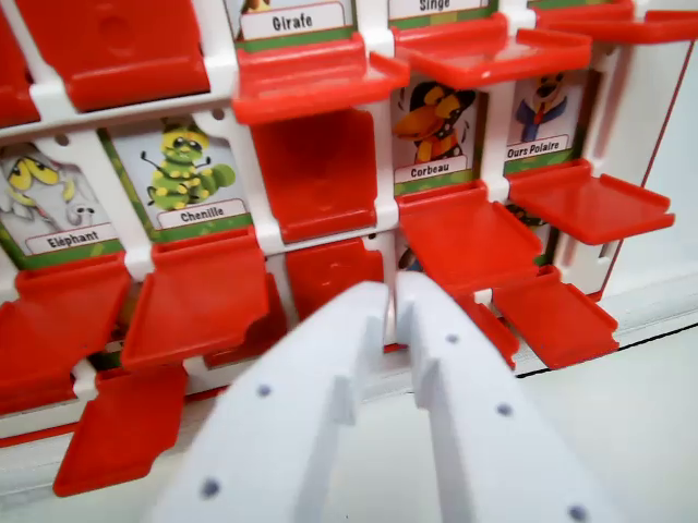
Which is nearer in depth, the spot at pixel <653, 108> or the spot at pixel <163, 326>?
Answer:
spot at pixel <163, 326>
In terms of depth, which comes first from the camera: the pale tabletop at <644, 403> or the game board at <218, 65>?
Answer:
game board
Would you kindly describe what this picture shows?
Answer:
A pale gripper is held in front of a white game board with red flip-up frames, some of which hold cartoon animal cards labelled in French.
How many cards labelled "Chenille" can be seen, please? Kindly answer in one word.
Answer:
One
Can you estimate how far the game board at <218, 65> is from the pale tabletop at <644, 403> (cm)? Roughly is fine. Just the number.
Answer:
20
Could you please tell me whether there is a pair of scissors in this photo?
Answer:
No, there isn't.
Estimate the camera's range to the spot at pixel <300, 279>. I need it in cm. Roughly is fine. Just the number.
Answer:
11
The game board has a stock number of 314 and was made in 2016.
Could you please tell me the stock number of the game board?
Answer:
The stock number of the game board is 314.
